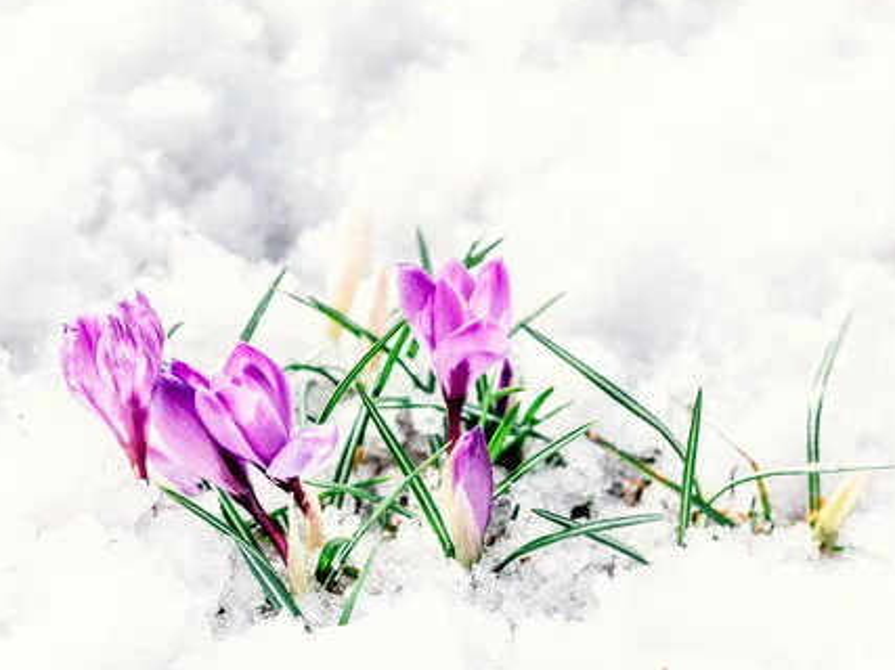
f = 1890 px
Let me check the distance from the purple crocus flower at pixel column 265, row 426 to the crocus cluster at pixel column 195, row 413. about 1.9 cm
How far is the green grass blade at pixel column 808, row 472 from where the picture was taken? about 54.2 cm
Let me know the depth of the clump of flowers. about 48.1 cm
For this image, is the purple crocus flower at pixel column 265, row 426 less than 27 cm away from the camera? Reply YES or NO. NO
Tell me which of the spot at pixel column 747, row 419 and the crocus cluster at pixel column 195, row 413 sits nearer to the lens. the crocus cluster at pixel column 195, row 413
